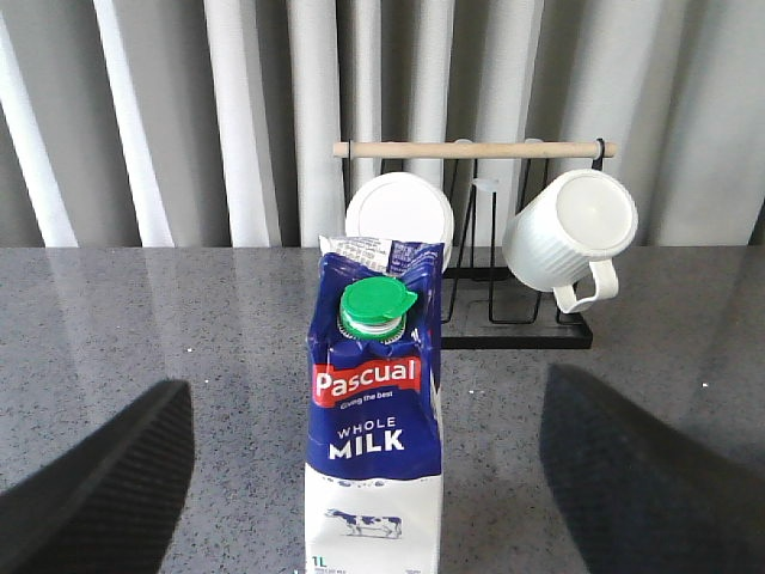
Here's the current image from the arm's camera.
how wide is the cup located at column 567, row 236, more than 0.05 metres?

yes

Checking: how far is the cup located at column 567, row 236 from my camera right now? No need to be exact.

0.45 metres

